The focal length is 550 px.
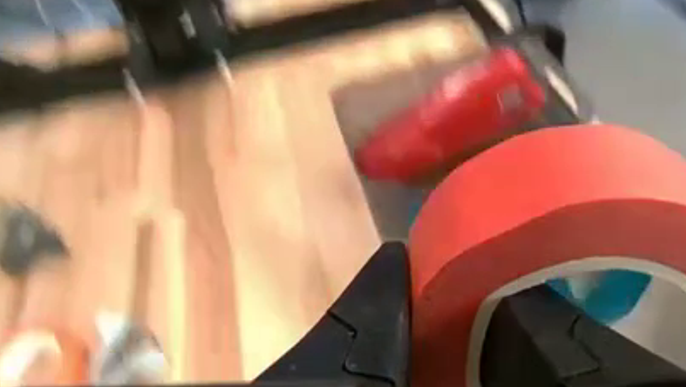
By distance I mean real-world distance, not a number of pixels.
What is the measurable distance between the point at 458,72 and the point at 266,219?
0.22 meters

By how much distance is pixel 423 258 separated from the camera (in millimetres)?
86

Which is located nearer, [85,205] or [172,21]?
[85,205]

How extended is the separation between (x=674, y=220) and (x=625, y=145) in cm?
1.6

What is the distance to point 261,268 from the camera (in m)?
0.47

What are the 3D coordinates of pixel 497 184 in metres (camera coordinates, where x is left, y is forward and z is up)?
(-0.024, 0.084, 0.001)

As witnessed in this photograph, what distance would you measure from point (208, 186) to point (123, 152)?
12.2 centimetres

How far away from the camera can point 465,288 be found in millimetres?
81

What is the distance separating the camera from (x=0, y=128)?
2.208 ft

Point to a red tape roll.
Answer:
(596, 280)

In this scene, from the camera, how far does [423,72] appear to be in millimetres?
491

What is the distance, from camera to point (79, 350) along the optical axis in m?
0.44

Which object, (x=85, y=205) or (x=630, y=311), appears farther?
(x=85, y=205)

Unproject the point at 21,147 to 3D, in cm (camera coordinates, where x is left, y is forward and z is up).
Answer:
(35.7, 64.0, 5.2)

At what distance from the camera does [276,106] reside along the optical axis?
0.62 m

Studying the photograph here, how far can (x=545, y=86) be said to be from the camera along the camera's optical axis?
48.3 cm

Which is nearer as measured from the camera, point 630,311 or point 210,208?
point 630,311

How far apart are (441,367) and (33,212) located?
0.53 m
